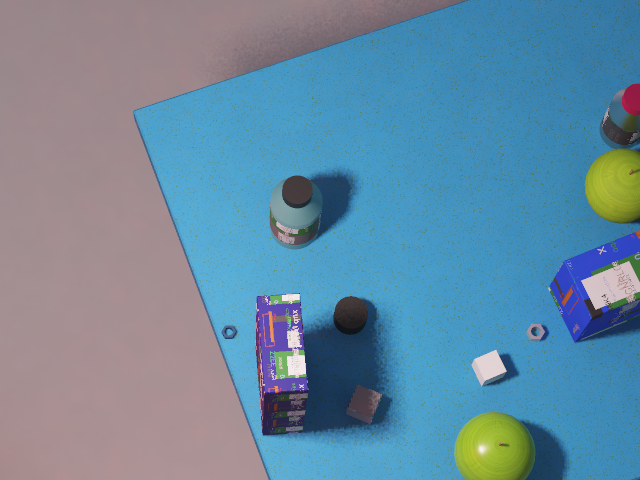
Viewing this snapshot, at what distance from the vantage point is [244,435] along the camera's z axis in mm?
2589

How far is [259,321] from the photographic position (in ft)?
5.138

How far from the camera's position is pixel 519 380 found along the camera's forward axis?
174.8 centimetres

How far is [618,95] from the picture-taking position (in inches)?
69.94

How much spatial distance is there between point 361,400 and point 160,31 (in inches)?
48.52

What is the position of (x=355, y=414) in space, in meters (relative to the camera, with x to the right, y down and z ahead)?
(0.035, 0.174, 1.715)

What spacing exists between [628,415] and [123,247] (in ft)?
3.714

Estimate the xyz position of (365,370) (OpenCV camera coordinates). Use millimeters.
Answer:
(46, 133, 1745)

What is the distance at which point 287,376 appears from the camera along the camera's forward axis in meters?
1.551

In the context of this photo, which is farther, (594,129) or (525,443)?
(594,129)

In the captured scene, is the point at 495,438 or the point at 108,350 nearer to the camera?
the point at 495,438

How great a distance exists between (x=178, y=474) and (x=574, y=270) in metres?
1.042

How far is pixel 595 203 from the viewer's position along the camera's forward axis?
69.56 inches

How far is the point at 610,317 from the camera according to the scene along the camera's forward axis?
5.621ft

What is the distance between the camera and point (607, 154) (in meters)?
1.770

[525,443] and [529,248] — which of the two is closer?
[525,443]

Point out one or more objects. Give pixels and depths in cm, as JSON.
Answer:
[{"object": "bottle", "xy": [295, 212], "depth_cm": 170.0}, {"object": "cube", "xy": [363, 404], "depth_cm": 170.6}]

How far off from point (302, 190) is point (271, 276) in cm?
12.6
